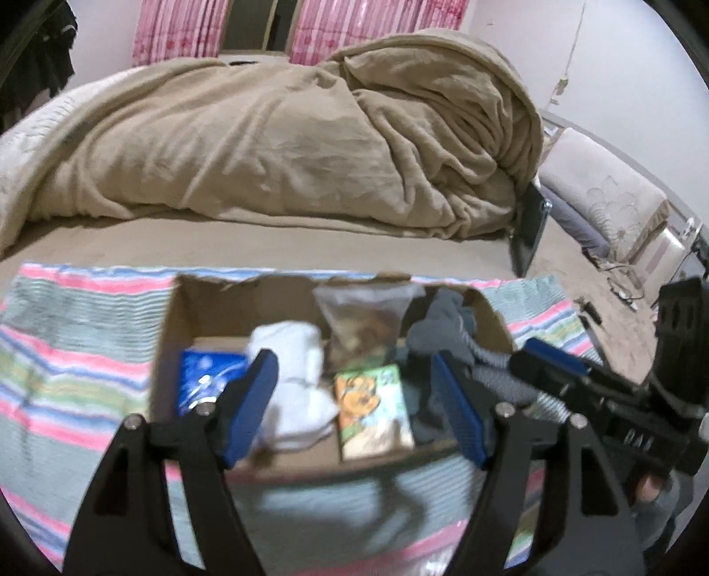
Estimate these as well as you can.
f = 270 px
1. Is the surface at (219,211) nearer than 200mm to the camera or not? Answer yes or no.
no
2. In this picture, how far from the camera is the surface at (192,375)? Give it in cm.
15.6cm
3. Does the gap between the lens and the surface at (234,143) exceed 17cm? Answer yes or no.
yes
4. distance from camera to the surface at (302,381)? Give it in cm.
17.0cm
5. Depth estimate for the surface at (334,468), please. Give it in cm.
10.6cm
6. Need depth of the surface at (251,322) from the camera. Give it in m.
0.200m
